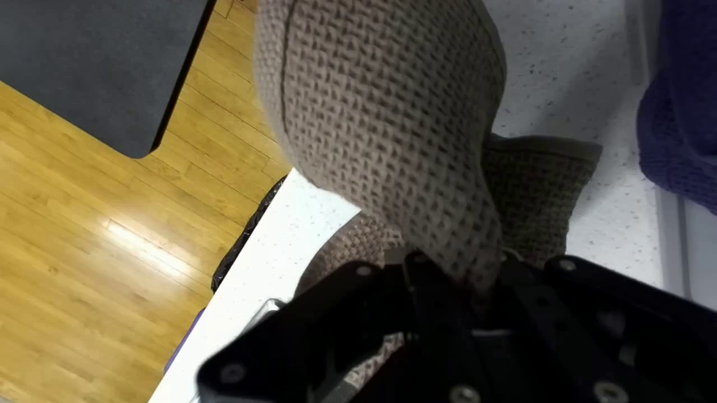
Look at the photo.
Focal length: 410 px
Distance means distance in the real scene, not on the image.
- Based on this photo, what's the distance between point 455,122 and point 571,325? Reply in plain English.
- Measured point to point, point 455,122 and point 571,325 are 6.5 cm apart.
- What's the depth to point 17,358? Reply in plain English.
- From where the picture was taken, point 17,358 is about 208.0 cm away.
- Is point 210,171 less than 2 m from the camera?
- yes
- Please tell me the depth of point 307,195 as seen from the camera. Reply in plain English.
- Relative to the camera, point 307,195 sits at a depth of 31.3 cm.
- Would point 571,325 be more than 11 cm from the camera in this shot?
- no
